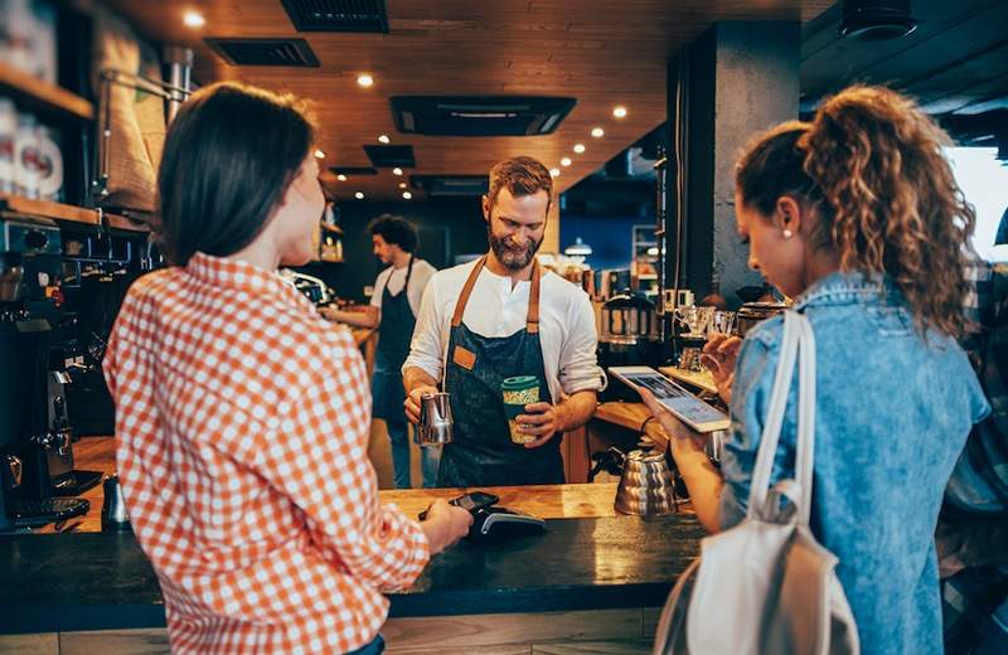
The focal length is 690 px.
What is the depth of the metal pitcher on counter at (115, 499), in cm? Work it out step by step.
Endpoints: (110, 475), (117, 531)
Real span ≈ 13.0 cm
Span in the image = √((117 - 110)² + (531 - 475)²) = 56 px
Distance from the camera = focal length × real span / span in the image = 690 × 13.0 / 56 = 160.2 cm
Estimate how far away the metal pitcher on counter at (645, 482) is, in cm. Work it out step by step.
Endpoints: (644, 450), (644, 516)
Real span ≈ 16.7 cm
Span in the image = 516 - 450 = 66 px
Distance from the camera = focal length × real span / span in the image = 690 × 16.7 / 66 = 174.6 cm
